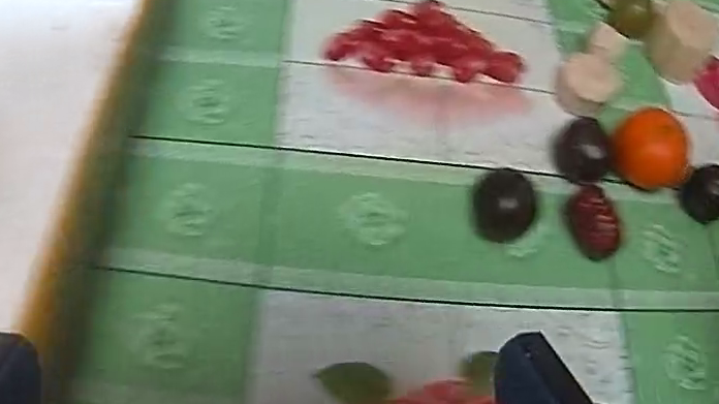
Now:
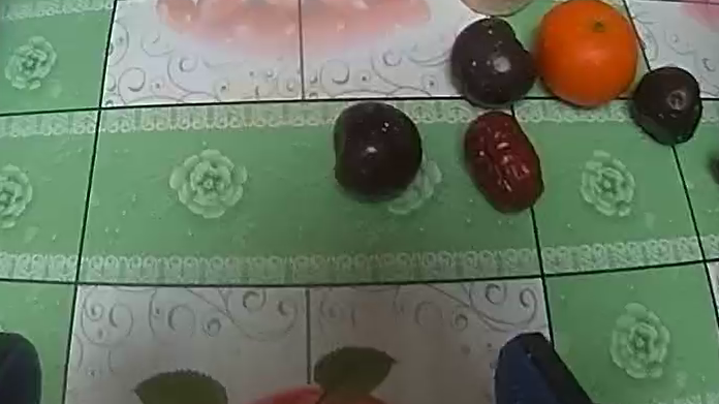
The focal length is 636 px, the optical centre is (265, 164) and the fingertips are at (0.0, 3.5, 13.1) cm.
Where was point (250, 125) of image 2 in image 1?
[402, 177]
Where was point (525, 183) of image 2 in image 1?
[610, 242]
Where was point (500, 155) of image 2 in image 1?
[593, 219]
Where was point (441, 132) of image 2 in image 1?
[546, 199]
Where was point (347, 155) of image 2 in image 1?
[482, 209]
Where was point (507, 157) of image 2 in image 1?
[598, 222]
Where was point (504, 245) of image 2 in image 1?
[593, 285]
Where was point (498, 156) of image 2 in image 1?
[591, 220]
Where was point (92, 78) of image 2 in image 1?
[266, 122]
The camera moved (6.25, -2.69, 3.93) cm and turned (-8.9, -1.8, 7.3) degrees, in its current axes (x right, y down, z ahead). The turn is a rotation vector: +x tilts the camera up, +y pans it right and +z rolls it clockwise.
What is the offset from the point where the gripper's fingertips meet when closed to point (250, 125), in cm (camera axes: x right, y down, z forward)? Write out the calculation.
Same point in image 1: (402, 177)
Lens distortion: small
With the camera's turn undone = (402, 177) rotated by (8.9, 1.8, -7.3) degrees = (419, 58)
Disparity in x = 419 - 250 = 169 px
Pixels from centre = 419 - 265 = 154 px
Depth = (focal length · move right - pixels from centre · move ahead) / disparity = (636 · 6.25 - 154 · 3.93) / 169 = (3975 - 605.22) / 169 = 3369.78 / 169 = 19.9 cm
Right of the camera = (x - centre x) · depth / focal length = (250 - 265) · 19.9 / 636 = -0.5 cm
Down from the camera = (y - centre y) · depth / focal length = (125 - 164) · 19.9 / 636 = -1.2 cm
From the fingertips = (right, down, depth) - fingertips = (-0.5, -1.2, 19.9) - (0.0, 3.5, 13.1) = (-0.5, -4.7, 6.8) cm
Would the fingertips close on that exact spot? no
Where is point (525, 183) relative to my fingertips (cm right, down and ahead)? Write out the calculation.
Same point in image 1: (610, 242)
Lens distortion: too large to triangulate
Depth by eye ≈ 16.3 cm
Right of the camera ≈ 7.1 cm
Down from the camera ≈ 0.5 cm
From the fingertips = (right, down, depth) - fingertips = (7.1, 0.5, 16.3) - (0.0, 3.5, 13.1) = (7.1, -3.0, 3.2) cm
Would the fingertips close on that exact spot? no
